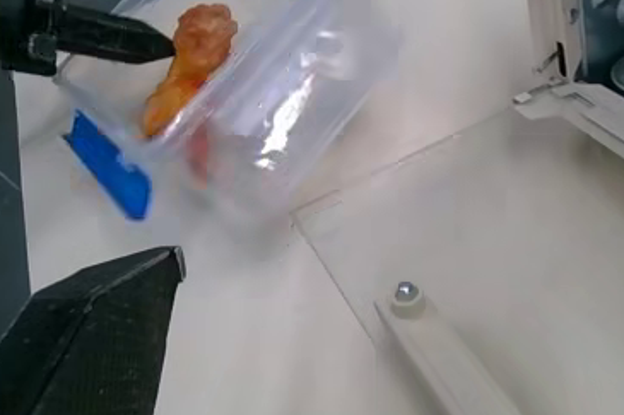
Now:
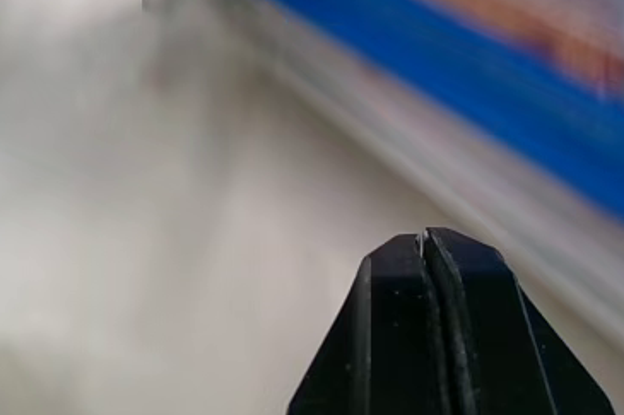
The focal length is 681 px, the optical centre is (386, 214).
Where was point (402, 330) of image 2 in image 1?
on the gripper
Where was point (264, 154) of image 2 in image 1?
[597, 170]
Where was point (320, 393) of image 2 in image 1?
on the gripper
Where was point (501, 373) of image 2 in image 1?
on the gripper
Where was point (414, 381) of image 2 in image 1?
on the gripper
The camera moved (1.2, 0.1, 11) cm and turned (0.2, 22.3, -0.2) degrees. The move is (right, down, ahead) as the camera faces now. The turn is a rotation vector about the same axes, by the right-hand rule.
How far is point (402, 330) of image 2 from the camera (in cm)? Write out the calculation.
In image 1: it moves with the camera, so can't triangulate
Depth ≈ 6.8 cm
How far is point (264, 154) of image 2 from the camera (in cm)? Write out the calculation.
In image 1: (597, 170)
Lens distortion: small
With the camera's turn undone = (597, 170) rotated by (-0.2, -22.3, 0.2) degrees = (326, 174)
Shift in x = 326 - 264 = 62 px
Pixels from centre = 326 - 386 = -60 px
Depth = (focal length * move right - pixels from centre * move ahead) / shift = (681 * 1.2 - (-60) * 11) / 62 = (817.2 - (-660)) / 62 = 1477.2 / 62 = 23.8 cm
